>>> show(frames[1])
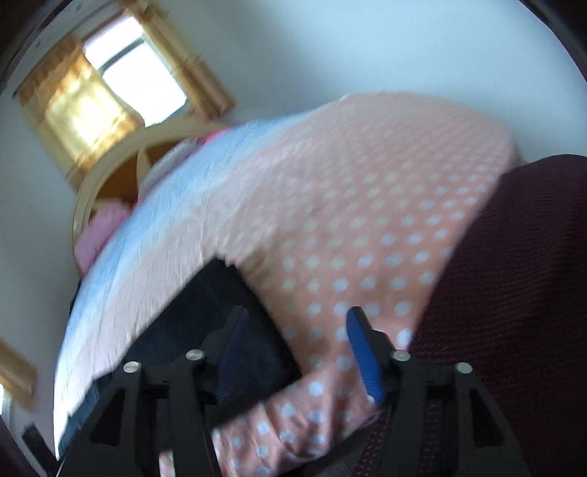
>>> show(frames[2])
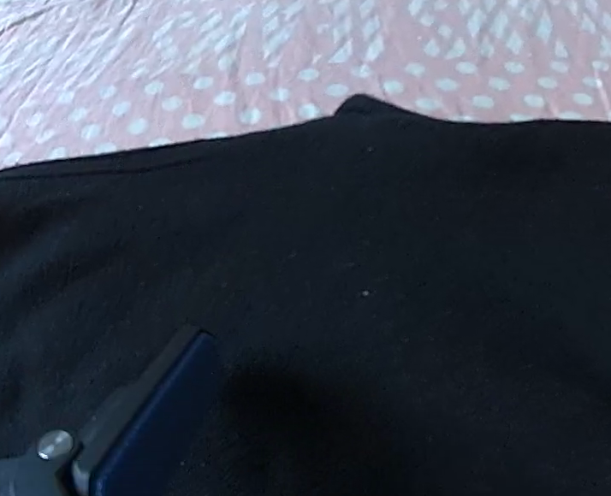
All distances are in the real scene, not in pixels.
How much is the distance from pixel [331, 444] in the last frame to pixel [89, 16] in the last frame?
About 0.30 meters, straight-line.

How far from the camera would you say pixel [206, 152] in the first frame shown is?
It's 0.99 meters away.

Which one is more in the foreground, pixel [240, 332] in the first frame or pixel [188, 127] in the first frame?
pixel [240, 332] in the first frame

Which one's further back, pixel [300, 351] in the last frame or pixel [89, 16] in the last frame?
Pixel [89, 16] in the last frame, I'd say.

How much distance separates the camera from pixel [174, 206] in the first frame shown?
Approximately 0.57 meters.

